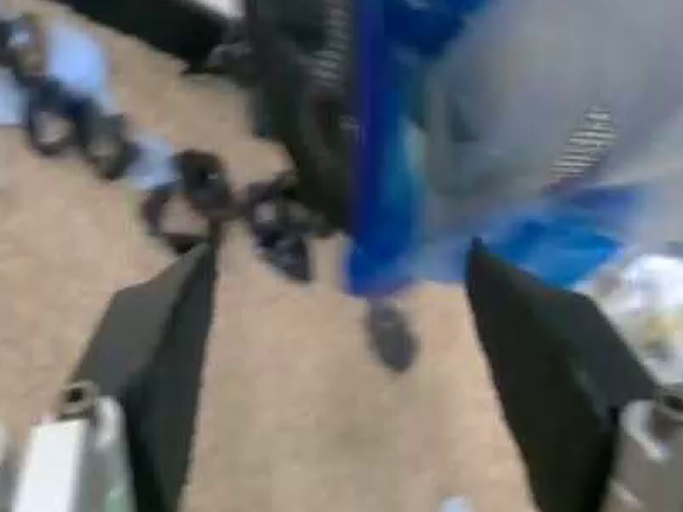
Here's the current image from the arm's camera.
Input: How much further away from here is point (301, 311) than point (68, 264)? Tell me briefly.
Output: Close to 10.2 cm.
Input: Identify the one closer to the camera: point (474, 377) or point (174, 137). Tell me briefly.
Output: Should be point (174, 137).
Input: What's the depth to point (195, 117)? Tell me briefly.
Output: Maybe 47.5 cm.
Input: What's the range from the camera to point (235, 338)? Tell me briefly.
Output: That's 39.6 cm.
